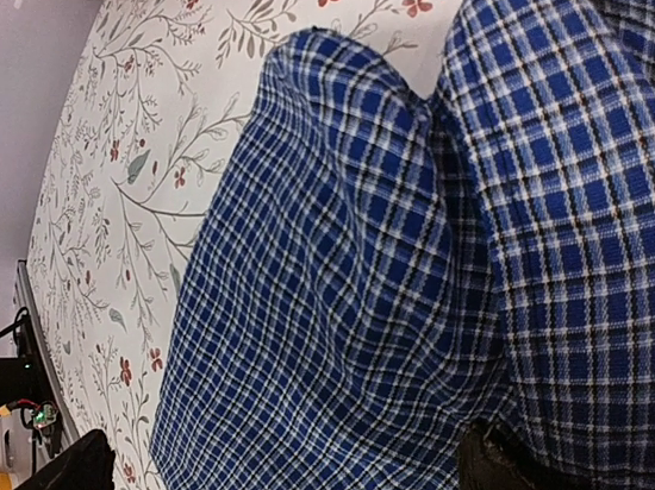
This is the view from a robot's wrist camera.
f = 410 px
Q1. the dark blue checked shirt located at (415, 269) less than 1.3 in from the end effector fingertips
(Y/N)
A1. N

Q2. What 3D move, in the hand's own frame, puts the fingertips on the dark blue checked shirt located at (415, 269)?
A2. right: 1.0 in, up: 1.9 in and forward: 0.3 in

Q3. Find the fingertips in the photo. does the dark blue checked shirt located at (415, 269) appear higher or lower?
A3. higher

